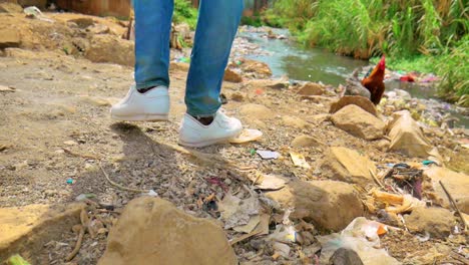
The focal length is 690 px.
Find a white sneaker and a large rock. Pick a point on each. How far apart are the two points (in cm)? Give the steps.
White sneaker: at (208, 131), depth ≈ 287.9 cm
Large rock: at (321, 203), depth ≈ 262.4 cm
Offset across the image ≈ 51.7 cm
Depth offset = 287.9 − 262.4 = 25.5 cm
Distance = √(offset across the image² + depth offset²) = √(51.7² + 25.5²) = 57.6 cm
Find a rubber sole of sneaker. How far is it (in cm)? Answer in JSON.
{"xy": [142, 117], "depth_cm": 281.9}
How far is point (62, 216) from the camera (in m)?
2.288
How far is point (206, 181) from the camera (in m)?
2.648
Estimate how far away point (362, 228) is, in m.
2.640
